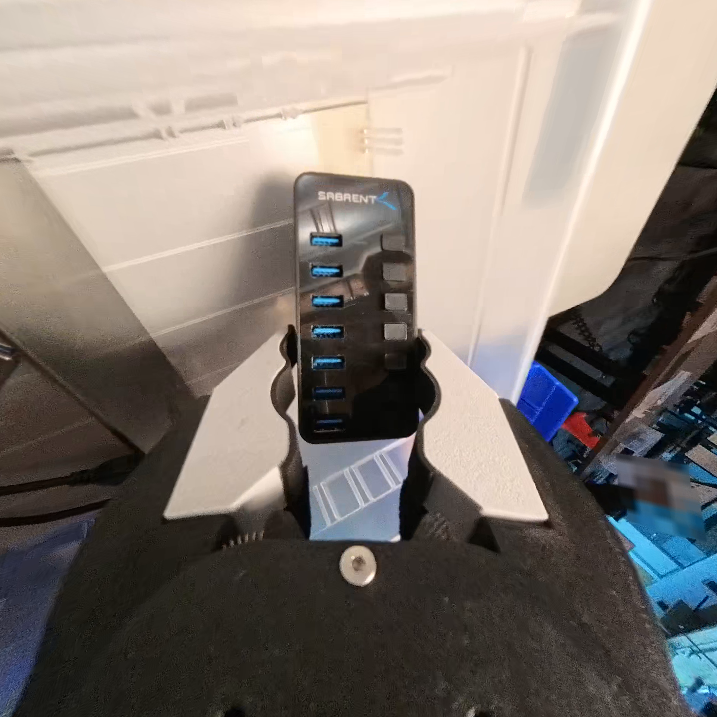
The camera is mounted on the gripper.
Q1. Could you estimate how far the black USB hub seen at (355, 271) is from the camera? A rough figure will do. Say it as you would aloud.
A1. Twelve centimetres

Q2. Could you estimate how far the surface at (647, 348) is from the camera? A rough figure will do. Say it as you would aloud.
A2. One hundred thirty-eight centimetres

Q3. Could you estimate how far the translucent plastic bin seen at (194, 232) is from the camera? A rough figure will do. Say it as you would aloud.
A3. Thirteen centimetres

Q4. Could you estimate how far the surface at (274, 21) is from the camera? A rough figure will do. Say it as you would aloud.
A4. Eleven centimetres

Q5. Could you estimate how far the surface at (450, 250) is from the camera? A rough figure will do. Say it as you would aloud.
A5. Twenty-one centimetres

